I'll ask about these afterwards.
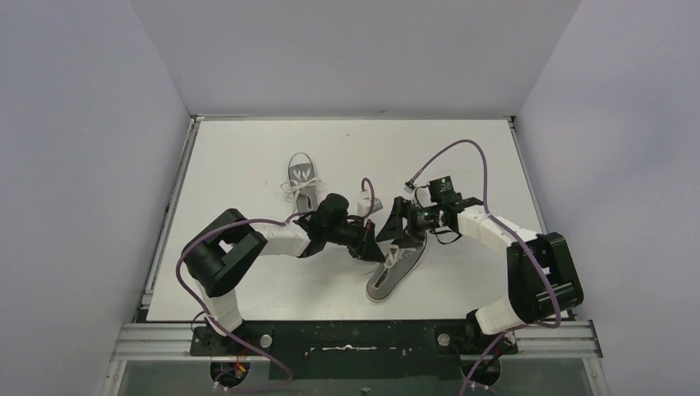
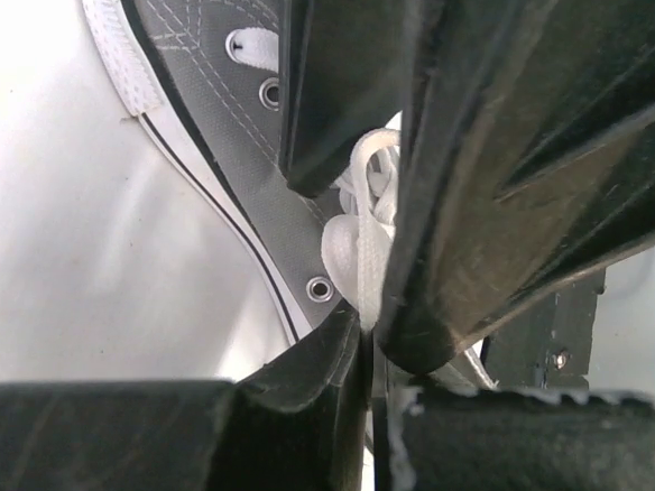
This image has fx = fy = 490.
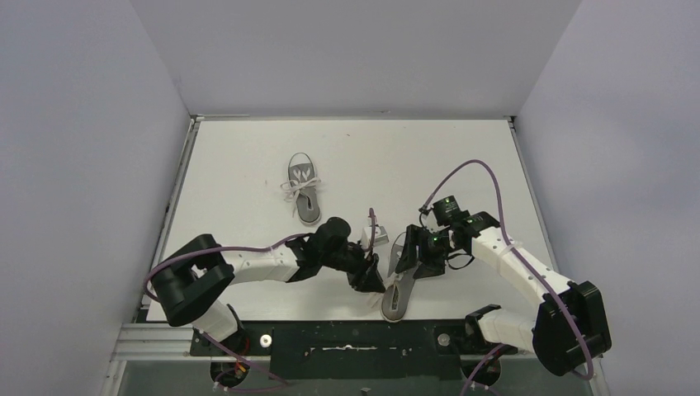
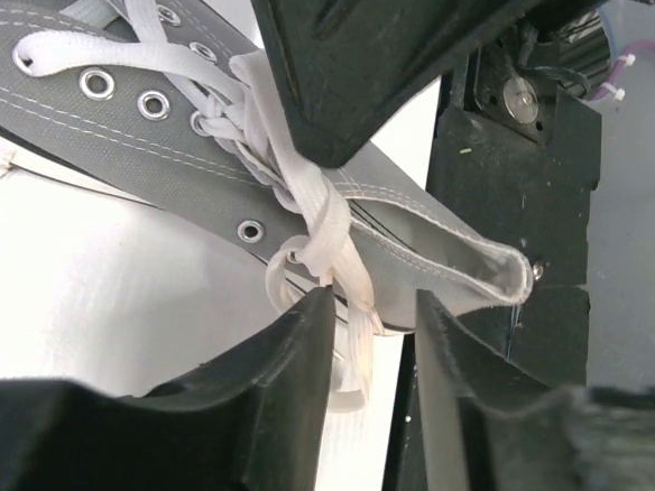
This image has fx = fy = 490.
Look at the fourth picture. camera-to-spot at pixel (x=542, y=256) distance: 11.2 inches
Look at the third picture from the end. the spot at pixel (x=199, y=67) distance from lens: 5.7 inches
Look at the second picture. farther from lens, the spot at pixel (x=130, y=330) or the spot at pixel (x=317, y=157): The spot at pixel (x=130, y=330)
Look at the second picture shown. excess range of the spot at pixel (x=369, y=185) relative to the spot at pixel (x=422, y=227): 2.5 inches
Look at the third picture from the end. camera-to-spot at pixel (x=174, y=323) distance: 6.8 inches
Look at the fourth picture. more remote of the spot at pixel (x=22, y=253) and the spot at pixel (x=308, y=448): The spot at pixel (x=22, y=253)
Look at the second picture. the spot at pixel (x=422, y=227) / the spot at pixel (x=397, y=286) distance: 0.5 inches
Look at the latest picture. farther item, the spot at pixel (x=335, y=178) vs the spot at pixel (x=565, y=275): The spot at pixel (x=565, y=275)
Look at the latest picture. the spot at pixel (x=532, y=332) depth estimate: 10.8 inches
